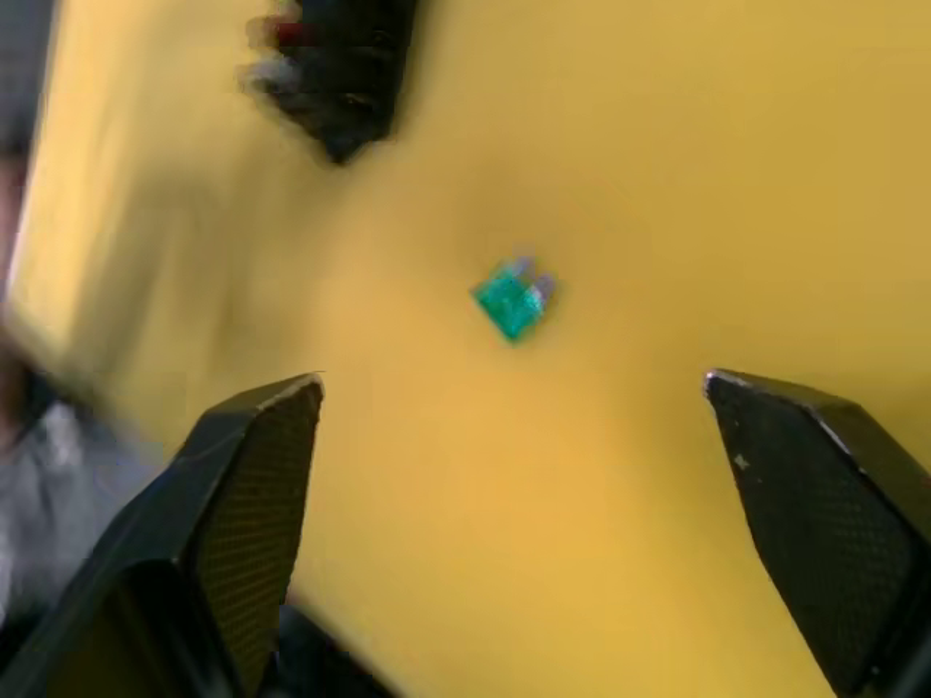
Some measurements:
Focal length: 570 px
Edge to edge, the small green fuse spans 0.6 inches.
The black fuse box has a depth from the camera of 6.6 inches.
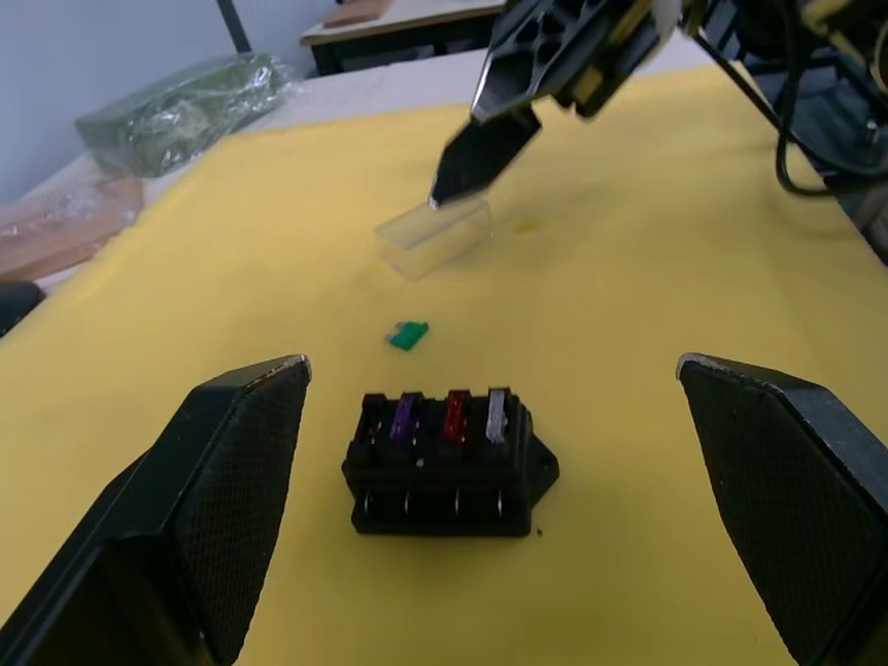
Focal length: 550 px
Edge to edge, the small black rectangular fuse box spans 1.9 inches.
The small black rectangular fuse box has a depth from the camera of 6.9 inches.
